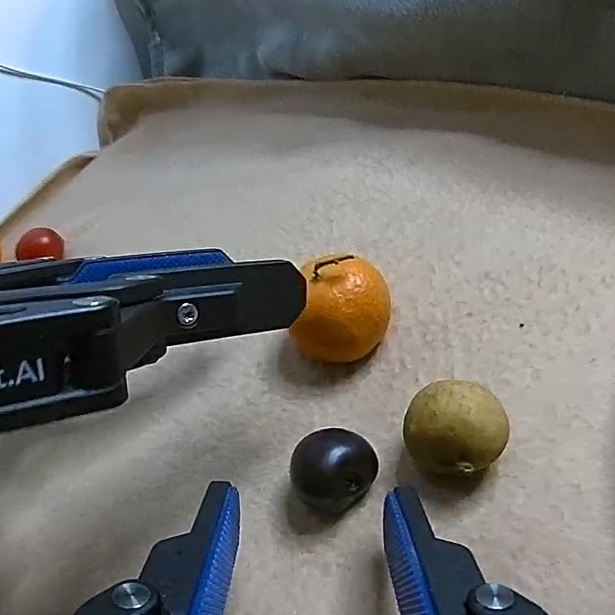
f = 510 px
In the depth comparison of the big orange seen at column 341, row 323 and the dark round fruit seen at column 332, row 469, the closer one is the dark round fruit.
